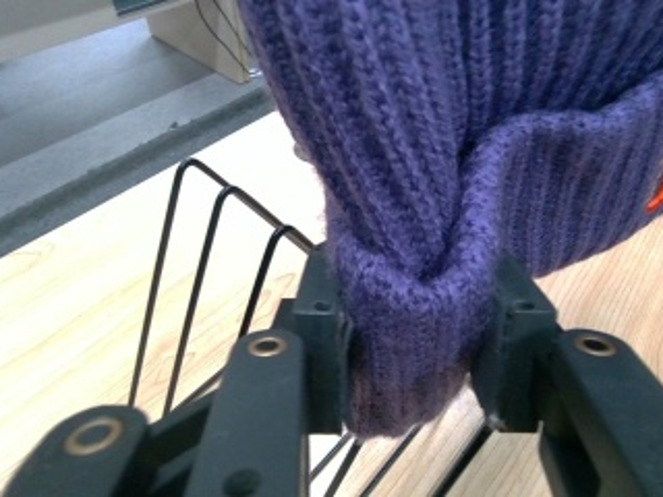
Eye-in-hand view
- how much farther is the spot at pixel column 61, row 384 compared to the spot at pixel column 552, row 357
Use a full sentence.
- Seen from the camera, the spot at pixel column 61, row 384 lies further off than the spot at pixel column 552, row 357 by about 0.247 m.
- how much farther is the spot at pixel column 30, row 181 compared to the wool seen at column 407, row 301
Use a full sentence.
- Seen from the camera, the spot at pixel column 30, row 181 lies further off than the wool seen at column 407, row 301 by about 1.235 m.
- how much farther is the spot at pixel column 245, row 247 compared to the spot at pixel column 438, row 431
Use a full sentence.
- Seen from the camera, the spot at pixel column 245, row 247 lies further off than the spot at pixel column 438, row 431 by about 0.103 m.
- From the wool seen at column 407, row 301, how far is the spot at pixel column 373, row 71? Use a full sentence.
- The segment joining the wool seen at column 407, row 301 and the spot at pixel column 373, row 71 has a length of 0.034 m.
